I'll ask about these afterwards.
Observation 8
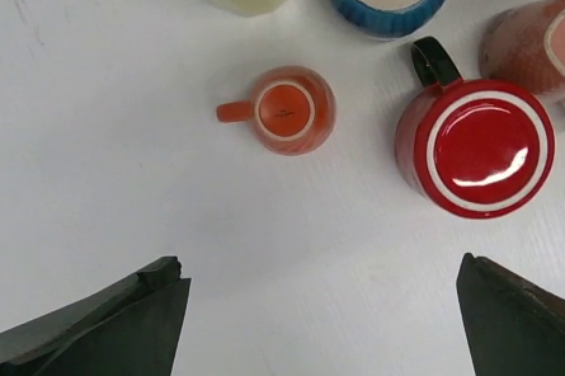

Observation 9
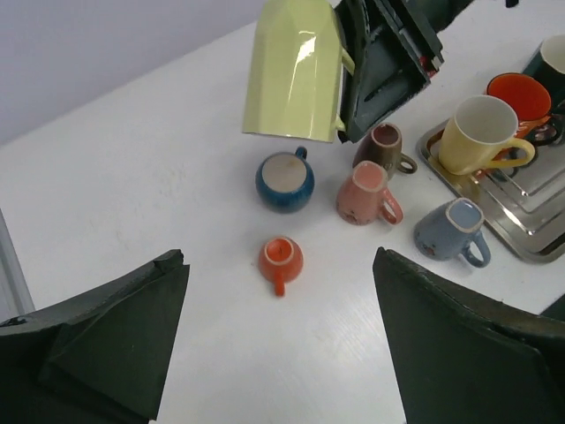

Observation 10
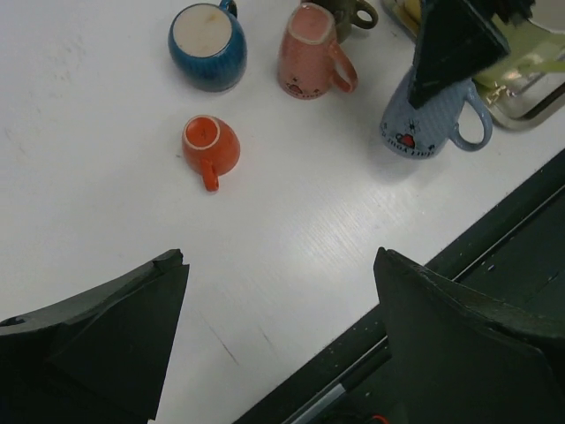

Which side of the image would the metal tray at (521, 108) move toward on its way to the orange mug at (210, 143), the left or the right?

left

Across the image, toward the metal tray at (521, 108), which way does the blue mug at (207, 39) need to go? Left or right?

right

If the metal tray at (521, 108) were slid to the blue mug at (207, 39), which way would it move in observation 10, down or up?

up

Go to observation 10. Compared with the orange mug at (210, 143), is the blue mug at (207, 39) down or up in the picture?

up

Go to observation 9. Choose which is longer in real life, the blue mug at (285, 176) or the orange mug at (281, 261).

blue mug

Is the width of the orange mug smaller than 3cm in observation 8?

no

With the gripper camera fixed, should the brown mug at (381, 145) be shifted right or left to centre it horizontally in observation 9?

left

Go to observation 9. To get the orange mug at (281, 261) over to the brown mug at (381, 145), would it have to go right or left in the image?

right

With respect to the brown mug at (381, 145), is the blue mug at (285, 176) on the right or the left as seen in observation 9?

left

